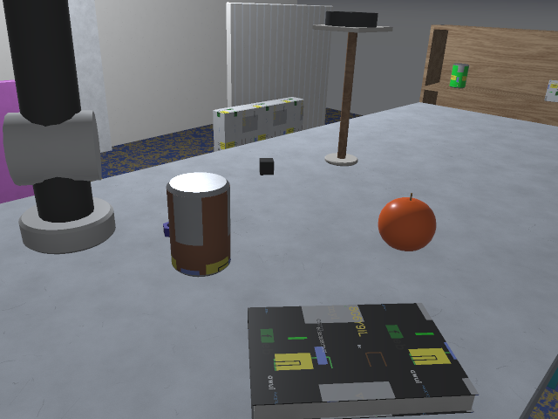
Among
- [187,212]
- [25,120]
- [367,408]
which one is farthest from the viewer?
[25,120]

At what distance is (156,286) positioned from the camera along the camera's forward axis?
53.6 centimetres

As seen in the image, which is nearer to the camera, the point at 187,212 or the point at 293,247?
the point at 187,212

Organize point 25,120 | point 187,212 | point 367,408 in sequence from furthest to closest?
point 25,120
point 187,212
point 367,408

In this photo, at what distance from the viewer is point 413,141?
1152 mm

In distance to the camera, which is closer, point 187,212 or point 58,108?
point 187,212

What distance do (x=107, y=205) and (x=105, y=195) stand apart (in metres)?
0.135

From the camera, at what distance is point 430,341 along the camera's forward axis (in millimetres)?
432

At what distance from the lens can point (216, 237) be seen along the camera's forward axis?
0.541 m

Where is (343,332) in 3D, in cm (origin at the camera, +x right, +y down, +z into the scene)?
(6.1, 11.7, 44.1)

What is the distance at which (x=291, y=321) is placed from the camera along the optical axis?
45.3 cm

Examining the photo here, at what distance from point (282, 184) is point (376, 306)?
0.410 m

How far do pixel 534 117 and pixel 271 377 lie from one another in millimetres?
2250

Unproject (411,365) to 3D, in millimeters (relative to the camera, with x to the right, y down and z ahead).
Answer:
(115, 136, 403)

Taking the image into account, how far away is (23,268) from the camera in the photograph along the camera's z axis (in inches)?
22.12

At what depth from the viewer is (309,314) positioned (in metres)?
0.464

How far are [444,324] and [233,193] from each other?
0.431 meters

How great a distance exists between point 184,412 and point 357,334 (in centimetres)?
17.0

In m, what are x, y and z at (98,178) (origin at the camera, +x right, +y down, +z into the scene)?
(-0.234, -0.040, 0.598)

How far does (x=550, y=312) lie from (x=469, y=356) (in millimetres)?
142

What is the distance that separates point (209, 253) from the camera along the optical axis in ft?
1.784

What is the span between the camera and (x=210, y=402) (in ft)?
1.259
